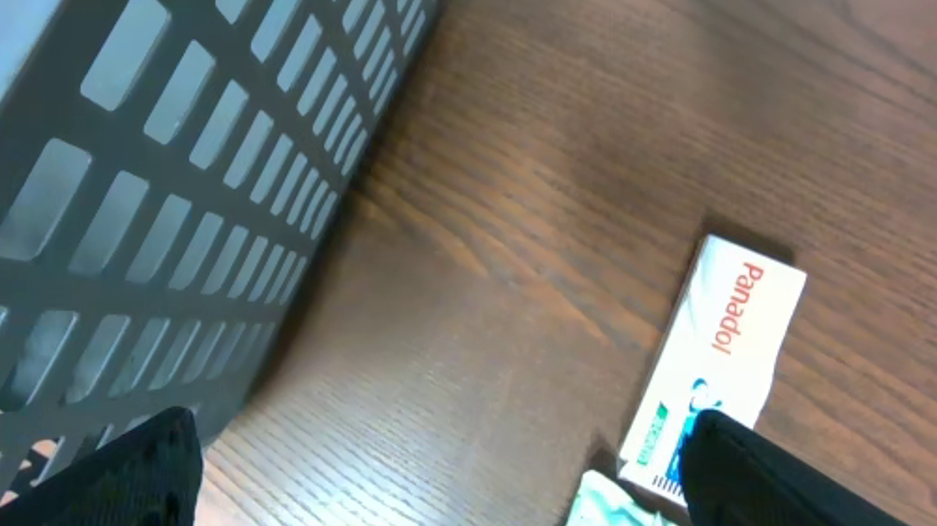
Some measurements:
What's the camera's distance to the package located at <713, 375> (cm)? 29.5
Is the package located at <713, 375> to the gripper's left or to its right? right
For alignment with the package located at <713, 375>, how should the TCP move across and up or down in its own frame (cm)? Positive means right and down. (13.5, 12.1)
